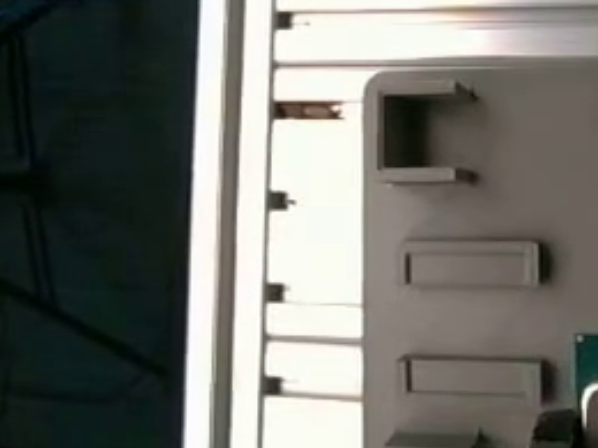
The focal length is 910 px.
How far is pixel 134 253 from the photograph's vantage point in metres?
1.288

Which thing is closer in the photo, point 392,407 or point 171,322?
point 392,407

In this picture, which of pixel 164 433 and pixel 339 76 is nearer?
pixel 339 76

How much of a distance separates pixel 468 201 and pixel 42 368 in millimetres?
1080

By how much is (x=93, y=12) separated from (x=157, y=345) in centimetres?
46.6

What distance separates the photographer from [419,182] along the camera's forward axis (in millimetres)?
335

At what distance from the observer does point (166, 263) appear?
127.3cm

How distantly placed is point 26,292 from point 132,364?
18.5 centimetres

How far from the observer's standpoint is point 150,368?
4.216ft

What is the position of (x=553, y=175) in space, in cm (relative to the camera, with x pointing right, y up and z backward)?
(9.9, 1.8, -34.8)

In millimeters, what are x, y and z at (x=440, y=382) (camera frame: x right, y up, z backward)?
(55, -61, -358)

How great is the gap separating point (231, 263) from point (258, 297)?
0.062 feet

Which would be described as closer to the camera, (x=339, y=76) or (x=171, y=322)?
(x=339, y=76)

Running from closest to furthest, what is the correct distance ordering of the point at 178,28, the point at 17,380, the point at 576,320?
the point at 576,320 < the point at 178,28 < the point at 17,380

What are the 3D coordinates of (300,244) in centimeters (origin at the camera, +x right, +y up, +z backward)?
(0.1, -0.8, -39.0)

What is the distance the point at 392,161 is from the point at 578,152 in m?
0.074

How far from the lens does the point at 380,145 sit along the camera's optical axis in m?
0.336

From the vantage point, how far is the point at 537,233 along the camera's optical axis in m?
0.352

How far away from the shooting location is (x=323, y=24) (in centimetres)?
38.7

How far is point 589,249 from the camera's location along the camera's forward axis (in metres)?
0.345

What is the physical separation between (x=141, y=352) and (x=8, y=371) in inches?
7.96

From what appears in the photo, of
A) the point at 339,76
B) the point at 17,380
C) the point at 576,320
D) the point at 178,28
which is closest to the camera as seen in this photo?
the point at 576,320

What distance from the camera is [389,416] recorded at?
1.219ft
